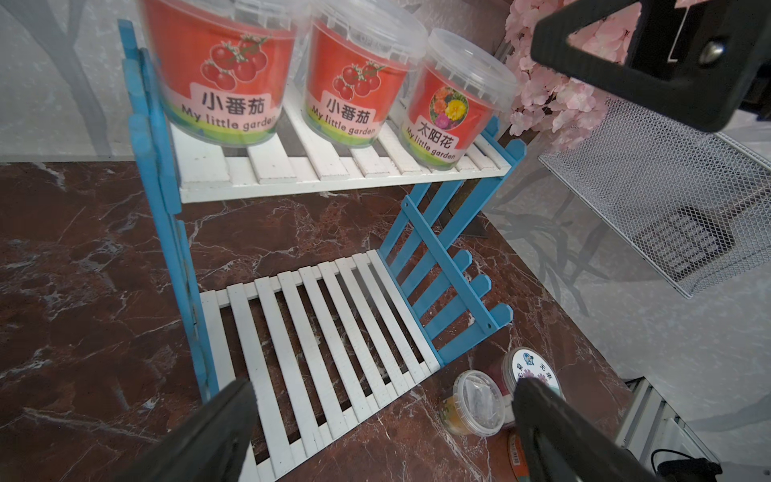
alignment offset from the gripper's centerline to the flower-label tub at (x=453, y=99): Right by 0.046 m, up by 0.085 m.
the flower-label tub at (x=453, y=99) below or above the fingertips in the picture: Above.
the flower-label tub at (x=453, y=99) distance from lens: 0.177 m.
